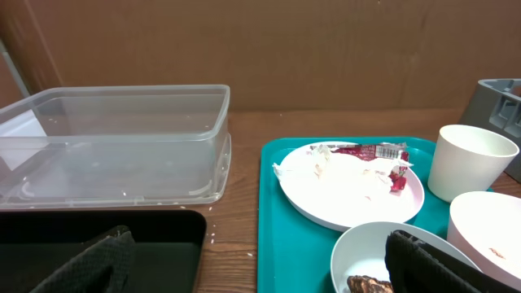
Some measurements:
Relative to the jaws, the side-to-side position of the teal tray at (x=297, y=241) is 4.1 centimetres right.
Along the tool axis, the teal tray sits beyond the tool tip by 14.8 centimetres.
